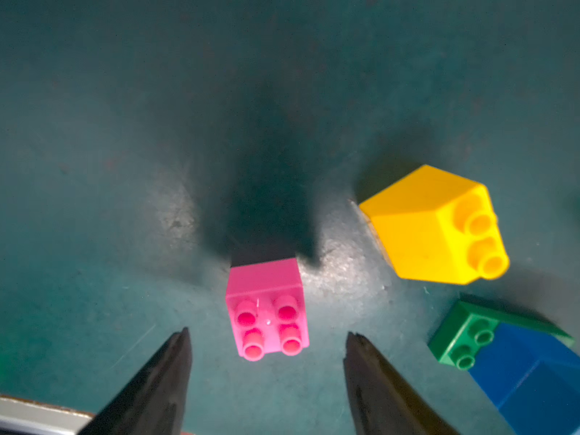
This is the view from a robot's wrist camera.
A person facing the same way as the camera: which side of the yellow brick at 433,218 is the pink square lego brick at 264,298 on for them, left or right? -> Left.
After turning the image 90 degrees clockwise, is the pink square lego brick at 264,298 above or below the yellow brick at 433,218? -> Above.
